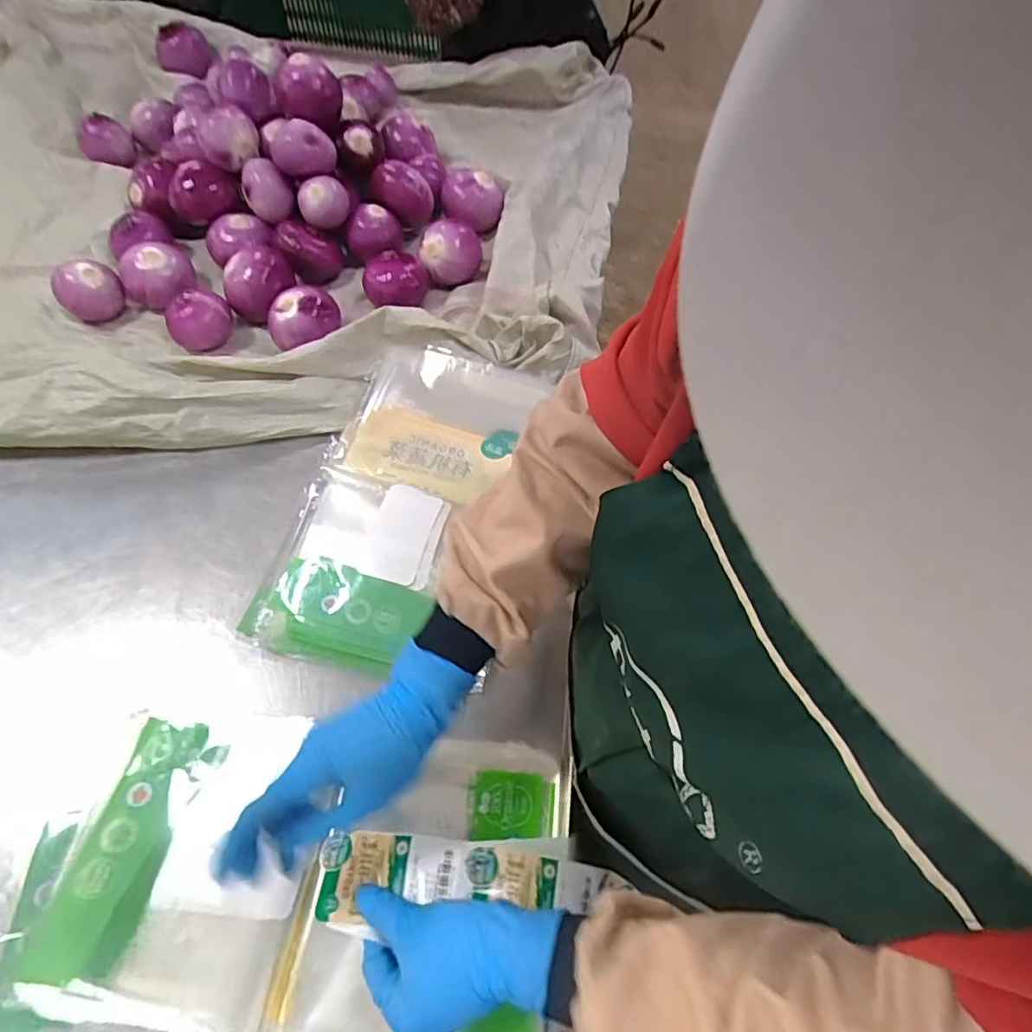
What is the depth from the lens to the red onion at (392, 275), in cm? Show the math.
Edge pixels: (361, 279), (430, 279)
Physical span across the view ~ 8.8 cm
Span in pixels = 430 - 361 = 69 px
Focal length ~ 580 px
Depth = focal length * physical span / span in pixels = 580 * 8.8 / 69 = 74.0 cm
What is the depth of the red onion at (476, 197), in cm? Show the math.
Edge pixels: (478, 170), (479, 234)
Physical span across the view ~ 9.5 cm
Span in pixels = sqrt((479 - 478)**2 + (234 - 170)**2) = 64 px
Depth = focal length * physical span / span in pixels = 580 * 9.5 / 64 = 86.1 cm
